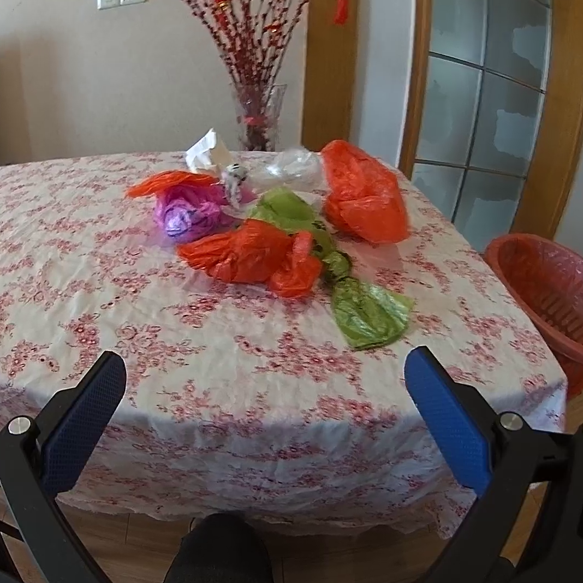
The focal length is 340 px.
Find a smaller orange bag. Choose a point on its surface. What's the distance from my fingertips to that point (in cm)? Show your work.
Where the fingertips would meet: at (265, 343), depth: about 13.1 cm
Smaller orange bag: at (172, 178), depth: about 35.0 cm
Forward = object depth - fingertip depth = 35.0 - 13.1 = 21.9 cm
Right of the fingertips: about -10.2 cm
Down from the fingertips: about -12.0 cm
Distance = sqrt(forward^2 + right^2 + down^2) = sqrt(21.9^2 + (-10.2)^2 + (-12.0)^2) = 27.0 cm
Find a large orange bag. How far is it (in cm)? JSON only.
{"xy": [366, 202], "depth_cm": 33.1}
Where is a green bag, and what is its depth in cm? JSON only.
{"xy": [372, 316], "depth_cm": 26.6}
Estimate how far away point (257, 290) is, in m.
0.300
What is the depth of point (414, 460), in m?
0.238
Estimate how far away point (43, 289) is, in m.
0.281
